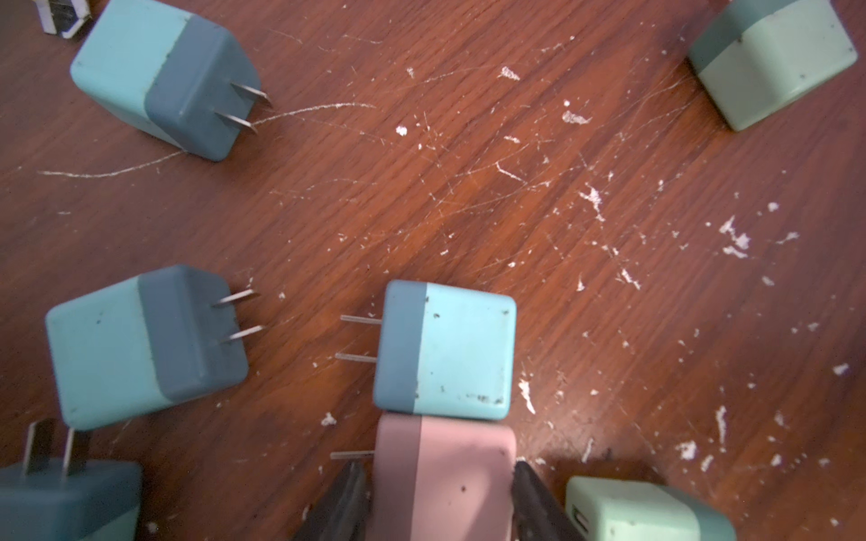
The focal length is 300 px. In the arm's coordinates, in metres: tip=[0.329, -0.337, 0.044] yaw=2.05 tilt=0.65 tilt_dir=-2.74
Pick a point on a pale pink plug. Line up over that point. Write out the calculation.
Pale pink plug: at (440, 473)
Spot straight below the gripper: (433, 466)
Gap right in the image ~ 0.002 m
Gap up in the image ~ 0.001 m
Image right, in the arm's axes = (cos(yaw), sin(yaw)) = (cos(2.05), sin(2.05)) = (-0.461, 0.887)
Image up, in the arm's axes = (-sin(yaw), cos(yaw)) = (-0.887, -0.461)
Move = gap right * image right + gap up * image up = 0.002 * (-0.461, 0.887) + 0.001 * (-0.887, -0.461) = (-0.002, 0.001) m
Goal = tip + move = (0.329, -0.337) + (-0.002, 0.001) = (0.327, -0.336) m
Distance to move = sqrt((-0.002)**2 + 0.001**2) = 0.002 m
Lined up before the move (within 0.02 m)? 0.002 < 0.02, so yes
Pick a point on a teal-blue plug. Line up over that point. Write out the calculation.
Teal-blue plug: at (445, 349)
Spot straight below the gripper: (433, 466)
Gap right in the image ~ 0.004 m
Gap up in the image ~ 0.033 m
Image right, in the arm's axes = (cos(yaw), sin(yaw)) = (cos(2.05), sin(2.05)) = (-0.461, 0.887)
Image up, in the arm's axes = (-sin(yaw), cos(yaw)) = (-0.887, -0.461)
Move = gap right * image right + gap up * image up = 0.004 * (-0.461, 0.887) + 0.033 * (-0.887, -0.461) = (-0.031, -0.012) m
Goal = tip + move = (0.329, -0.337) + (-0.031, -0.012) = (0.298, -0.349) m
Distance to move = sqrt((-0.031)**2 + (-0.012)**2) = 0.033 m
Lined up before the move (within 0.02 m)? 0.033 >= 0.02, so no
